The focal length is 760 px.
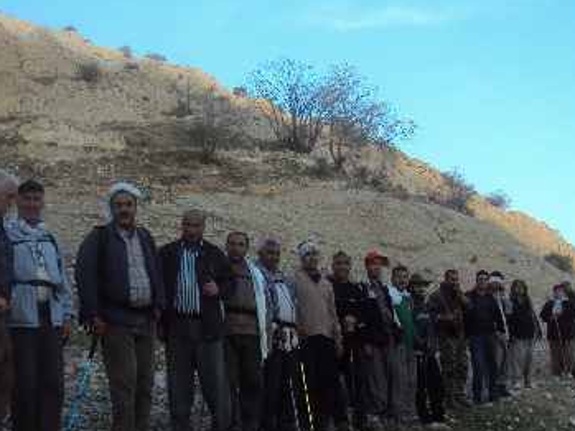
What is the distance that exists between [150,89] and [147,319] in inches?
1255

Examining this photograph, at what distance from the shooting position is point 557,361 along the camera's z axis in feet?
40.4

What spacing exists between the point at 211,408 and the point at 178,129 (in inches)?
1032

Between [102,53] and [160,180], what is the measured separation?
19.8 metres

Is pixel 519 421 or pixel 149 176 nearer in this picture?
pixel 519 421

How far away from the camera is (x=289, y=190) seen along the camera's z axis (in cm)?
2598

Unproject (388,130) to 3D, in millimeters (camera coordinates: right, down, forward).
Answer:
(4656, -3914, 35615)

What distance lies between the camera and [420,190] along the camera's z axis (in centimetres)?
4207

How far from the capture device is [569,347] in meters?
12.1

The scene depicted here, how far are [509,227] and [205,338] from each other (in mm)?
40869

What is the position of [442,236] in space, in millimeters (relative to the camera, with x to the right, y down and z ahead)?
(5024, 678, 24758)

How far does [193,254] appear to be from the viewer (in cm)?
600

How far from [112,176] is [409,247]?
9.32 meters

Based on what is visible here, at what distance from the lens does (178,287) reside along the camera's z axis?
588 centimetres

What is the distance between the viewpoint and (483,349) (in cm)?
958

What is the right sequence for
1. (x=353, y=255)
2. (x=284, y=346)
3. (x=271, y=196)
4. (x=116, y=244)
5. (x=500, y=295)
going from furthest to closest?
(x=271, y=196), (x=353, y=255), (x=500, y=295), (x=284, y=346), (x=116, y=244)

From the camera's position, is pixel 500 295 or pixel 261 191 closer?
pixel 500 295

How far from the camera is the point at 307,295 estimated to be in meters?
6.98

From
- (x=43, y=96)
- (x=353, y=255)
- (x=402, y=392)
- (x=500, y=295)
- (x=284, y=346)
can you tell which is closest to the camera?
(x=284, y=346)

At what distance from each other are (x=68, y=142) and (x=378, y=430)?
22.9 metres

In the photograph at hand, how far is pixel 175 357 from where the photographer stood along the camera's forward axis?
5806 millimetres

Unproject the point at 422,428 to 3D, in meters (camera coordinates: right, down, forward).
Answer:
(1.34, 2.12, 7.49)

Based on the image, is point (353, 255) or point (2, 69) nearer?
point (353, 255)
